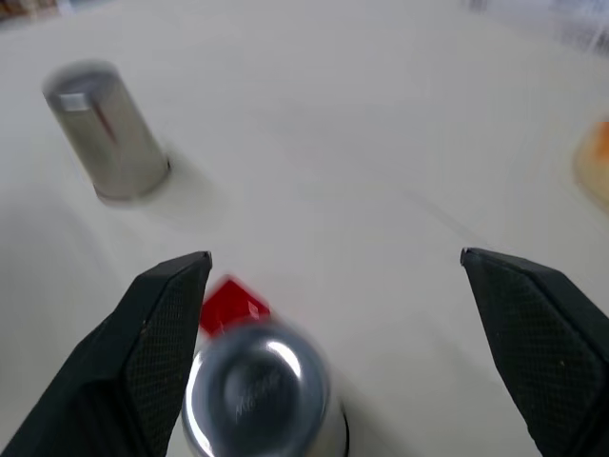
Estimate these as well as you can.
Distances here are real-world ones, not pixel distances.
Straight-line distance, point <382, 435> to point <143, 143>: 23.2 cm.
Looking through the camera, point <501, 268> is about 8.4 cm away.
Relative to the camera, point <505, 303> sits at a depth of 8.2 cm.
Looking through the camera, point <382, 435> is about 14.5 cm away.
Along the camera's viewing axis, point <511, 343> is 8.0 cm out.
